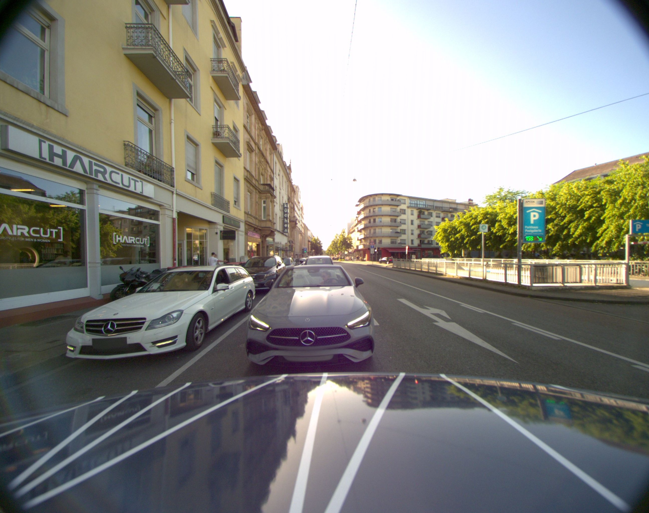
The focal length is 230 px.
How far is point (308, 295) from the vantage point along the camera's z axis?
423 centimetres

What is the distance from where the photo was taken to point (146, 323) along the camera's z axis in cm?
344

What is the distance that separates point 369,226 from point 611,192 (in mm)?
46868

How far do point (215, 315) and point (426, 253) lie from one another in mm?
70234

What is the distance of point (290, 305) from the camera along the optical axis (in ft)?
11.6

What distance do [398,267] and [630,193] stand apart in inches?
670

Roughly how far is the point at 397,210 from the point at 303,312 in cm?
6397

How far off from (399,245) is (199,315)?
61382mm

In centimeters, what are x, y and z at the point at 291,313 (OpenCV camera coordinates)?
(-48, 77, 323)

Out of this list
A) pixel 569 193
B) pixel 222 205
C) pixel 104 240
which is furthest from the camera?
pixel 104 240

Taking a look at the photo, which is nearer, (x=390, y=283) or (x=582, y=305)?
(x=582, y=305)

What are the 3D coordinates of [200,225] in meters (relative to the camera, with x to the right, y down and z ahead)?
(-7.56, -2.03, 13.74)

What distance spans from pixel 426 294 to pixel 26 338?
11769 millimetres

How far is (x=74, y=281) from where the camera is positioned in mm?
6302

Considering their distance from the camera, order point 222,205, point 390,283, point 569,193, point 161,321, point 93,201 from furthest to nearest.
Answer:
point 569,193, point 222,205, point 390,283, point 93,201, point 161,321

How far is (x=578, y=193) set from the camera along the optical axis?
17.9 meters

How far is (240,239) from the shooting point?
18186 mm

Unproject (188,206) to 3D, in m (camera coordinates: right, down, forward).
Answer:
(-6.80, -2.60, 11.28)

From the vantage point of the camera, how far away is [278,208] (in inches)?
1295

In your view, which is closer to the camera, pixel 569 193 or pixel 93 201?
pixel 93 201

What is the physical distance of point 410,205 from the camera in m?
64.2

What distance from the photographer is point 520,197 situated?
42.2 m

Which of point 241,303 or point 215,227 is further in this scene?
point 215,227
